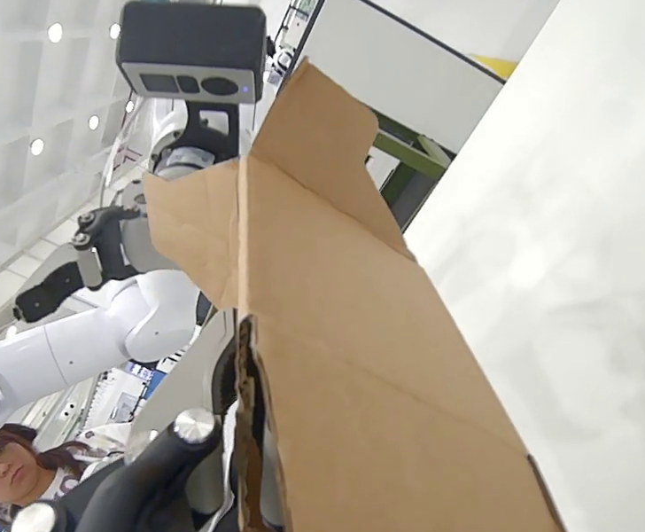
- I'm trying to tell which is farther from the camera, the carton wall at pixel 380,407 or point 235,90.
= point 235,90
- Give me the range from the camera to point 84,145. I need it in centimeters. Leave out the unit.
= 593.9
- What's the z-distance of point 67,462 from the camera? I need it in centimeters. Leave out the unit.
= 90.3
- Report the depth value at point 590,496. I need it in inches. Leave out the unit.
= 9.2
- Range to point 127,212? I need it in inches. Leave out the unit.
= 9.0
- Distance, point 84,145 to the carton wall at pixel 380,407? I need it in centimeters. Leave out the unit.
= 708.2
